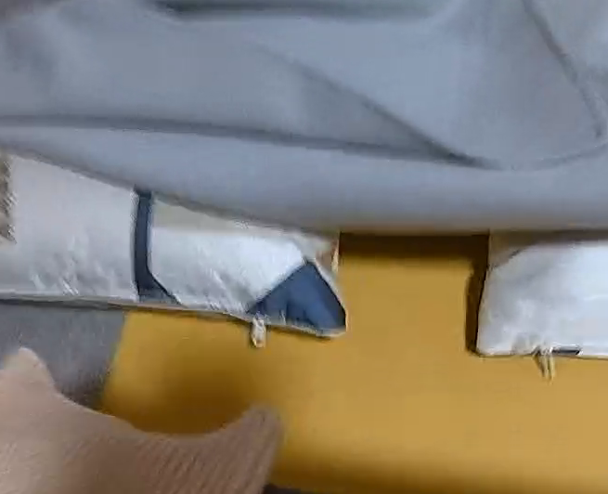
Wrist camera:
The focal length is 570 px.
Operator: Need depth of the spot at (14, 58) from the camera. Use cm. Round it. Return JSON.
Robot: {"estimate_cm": 44}
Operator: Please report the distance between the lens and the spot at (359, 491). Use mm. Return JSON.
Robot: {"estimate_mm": 316}
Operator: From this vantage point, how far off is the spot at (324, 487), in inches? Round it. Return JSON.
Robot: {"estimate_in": 13}
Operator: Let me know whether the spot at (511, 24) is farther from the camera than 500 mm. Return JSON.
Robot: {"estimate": false}
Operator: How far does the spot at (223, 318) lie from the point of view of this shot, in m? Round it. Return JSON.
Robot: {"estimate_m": 0.40}
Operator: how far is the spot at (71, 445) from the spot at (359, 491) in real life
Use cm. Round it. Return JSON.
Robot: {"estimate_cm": 20}
